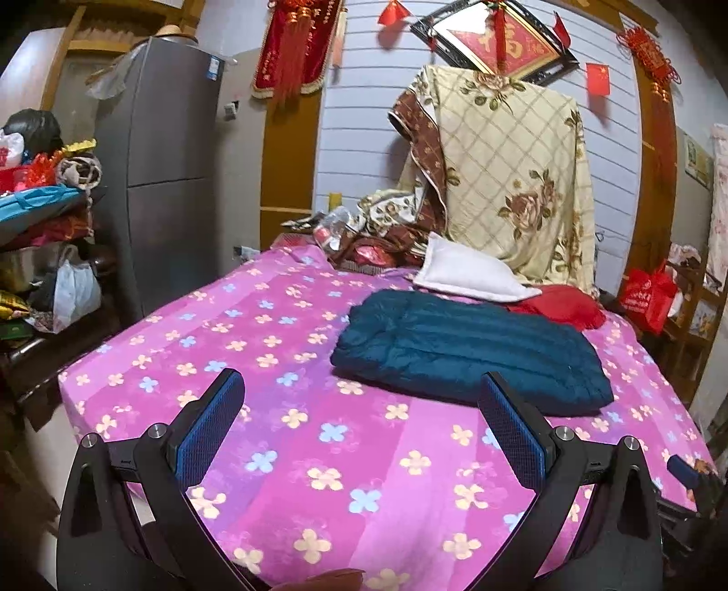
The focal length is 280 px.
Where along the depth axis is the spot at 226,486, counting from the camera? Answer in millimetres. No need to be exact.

about 248 millimetres

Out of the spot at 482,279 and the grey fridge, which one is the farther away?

the grey fridge

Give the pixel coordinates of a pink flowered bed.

272,409

